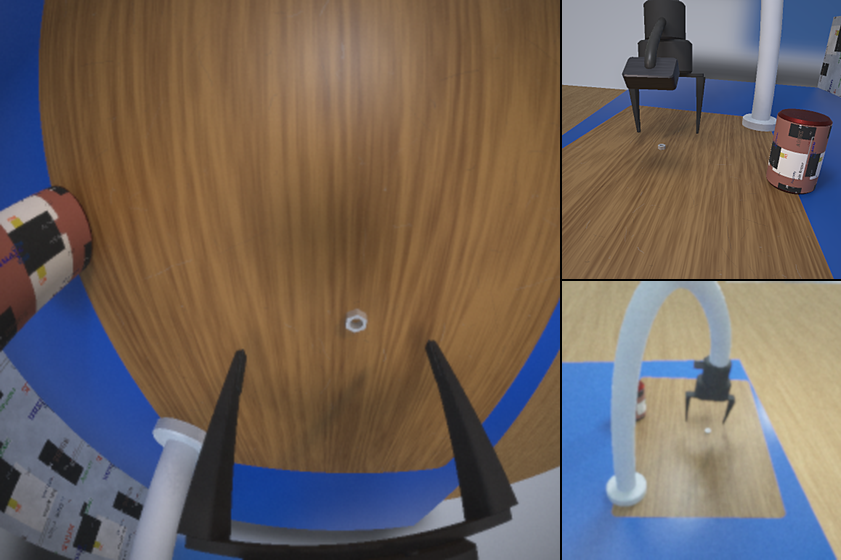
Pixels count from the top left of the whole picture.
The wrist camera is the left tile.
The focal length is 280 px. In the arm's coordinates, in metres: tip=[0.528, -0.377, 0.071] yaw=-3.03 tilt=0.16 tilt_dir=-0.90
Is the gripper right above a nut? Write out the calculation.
Nut: pixel (355, 324)
Where the gripper would land: (337, 312)
Error right in the image ≈ 0.012 m
Error up in the image ≈ -0.008 m
Image right, in the arm's axes = (cos(yaw), sin(yaw)) = (cos(-3.03), sin(-3.03)) = (-0.994, -0.111)
Image up, in the arm's axes = (-sin(yaw), cos(yaw)) = (0.111, -0.994)
Move = error right × image right + error up × image up = 0.012 × (-0.994, -0.111) + (-0.008) × (0.111, -0.994) = (-0.013, 0.007) m
New position = tip + move = (0.528, -0.377) + (-0.013, 0.007) = (0.515, -0.370) m
Distance to move = √((-0.013)² + 0.007²) = 0.015 m
Lined up (within 0.02 m)? 0.015 < 0.02, so yes
